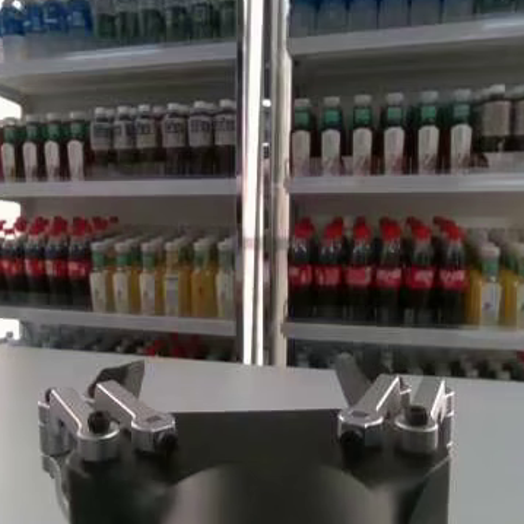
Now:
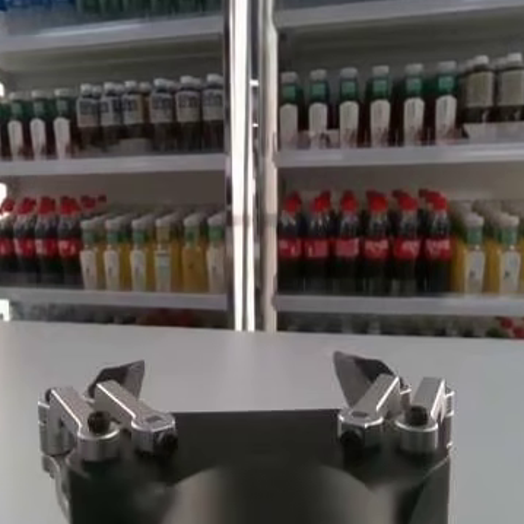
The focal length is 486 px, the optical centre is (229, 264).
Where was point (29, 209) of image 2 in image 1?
[41, 229]
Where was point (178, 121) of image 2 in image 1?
[190, 146]
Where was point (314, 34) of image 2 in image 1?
[328, 61]
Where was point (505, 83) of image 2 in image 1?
[522, 112]
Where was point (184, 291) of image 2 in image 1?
[193, 315]
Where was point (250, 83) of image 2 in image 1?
[263, 107]
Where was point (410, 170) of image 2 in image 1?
[425, 198]
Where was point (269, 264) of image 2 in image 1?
[279, 291]
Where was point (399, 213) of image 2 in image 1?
[412, 242]
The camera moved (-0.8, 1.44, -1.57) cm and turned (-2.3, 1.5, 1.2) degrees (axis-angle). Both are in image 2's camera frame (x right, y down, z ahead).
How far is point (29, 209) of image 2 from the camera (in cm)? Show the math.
Match in image 1: (41, 229)
Lens distortion: small
Corrected for the turn = (41, 229) rotated by (2.3, -1.5, -1.2) degrees = (25, 213)
Shift in x = 25 - 29 = -4 px, too small to triangulate
Depth by eye ≈ 144.9 cm
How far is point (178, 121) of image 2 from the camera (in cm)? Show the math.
Match in image 1: (190, 146)
Lens distortion: small
Corrected for the turn = (190, 146) rotated by (2.3, -1.5, -1.2) degrees = (174, 126)
Shift in y = 126 - 121 = 5 px, too small to triangulate
Depth by eye ≈ 128.2 cm
